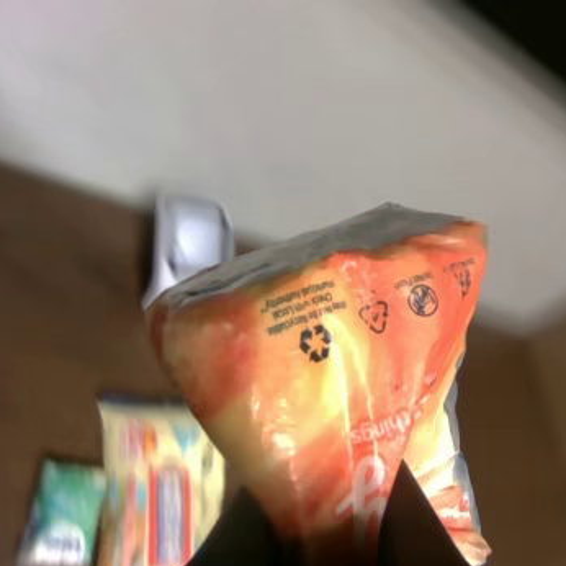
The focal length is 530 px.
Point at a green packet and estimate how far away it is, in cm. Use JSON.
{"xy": [56, 548], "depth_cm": 41.7}
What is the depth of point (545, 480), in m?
0.94
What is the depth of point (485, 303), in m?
1.02
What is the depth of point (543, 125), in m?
0.62
